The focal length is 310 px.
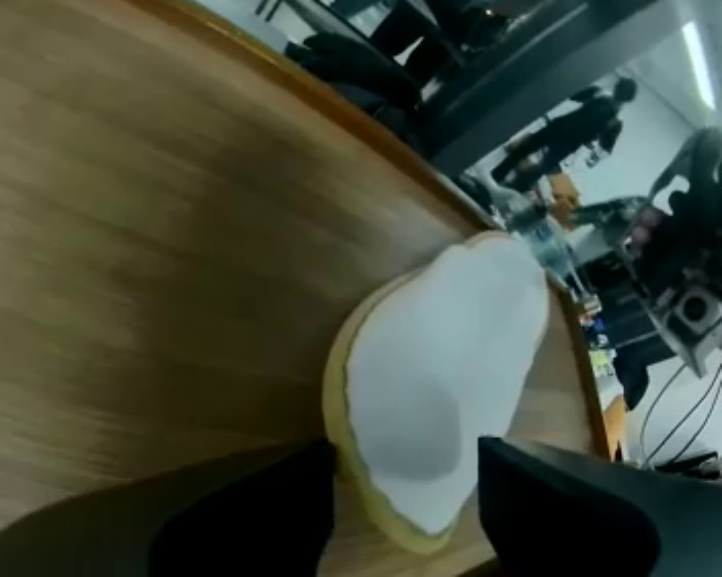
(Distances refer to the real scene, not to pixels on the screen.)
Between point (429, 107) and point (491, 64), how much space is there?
0.573 ft

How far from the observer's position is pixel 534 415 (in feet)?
0.764

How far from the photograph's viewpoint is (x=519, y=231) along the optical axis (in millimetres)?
1373

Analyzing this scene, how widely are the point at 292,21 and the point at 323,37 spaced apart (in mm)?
301

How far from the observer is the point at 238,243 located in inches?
5.22

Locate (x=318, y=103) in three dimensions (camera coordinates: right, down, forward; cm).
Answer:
(-3.0, -12.3, 19.0)

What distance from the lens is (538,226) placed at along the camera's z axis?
1.326 m

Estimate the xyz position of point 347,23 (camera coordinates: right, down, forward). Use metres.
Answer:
(-0.081, -1.061, 1.034)

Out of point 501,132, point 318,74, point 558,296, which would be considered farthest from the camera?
point 318,74

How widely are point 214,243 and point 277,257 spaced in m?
0.029

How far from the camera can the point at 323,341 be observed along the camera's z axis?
14.1 cm

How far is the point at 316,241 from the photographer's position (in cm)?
16.0

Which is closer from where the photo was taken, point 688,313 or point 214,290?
point 214,290

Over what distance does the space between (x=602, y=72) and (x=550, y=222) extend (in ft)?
3.412

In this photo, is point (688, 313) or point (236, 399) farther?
point (688, 313)

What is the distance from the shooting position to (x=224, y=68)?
0.509ft

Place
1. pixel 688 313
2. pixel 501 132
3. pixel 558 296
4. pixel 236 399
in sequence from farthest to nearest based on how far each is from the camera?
pixel 501 132 > pixel 558 296 > pixel 688 313 > pixel 236 399

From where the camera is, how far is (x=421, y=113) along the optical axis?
2.245ft

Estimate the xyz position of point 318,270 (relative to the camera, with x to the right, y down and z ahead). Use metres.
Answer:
(-0.021, -0.009, 0.155)

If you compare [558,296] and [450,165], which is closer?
[558,296]

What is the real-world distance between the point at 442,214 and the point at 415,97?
0.631m

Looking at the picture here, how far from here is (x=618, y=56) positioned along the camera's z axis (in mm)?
354

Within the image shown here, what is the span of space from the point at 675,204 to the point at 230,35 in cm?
30.0
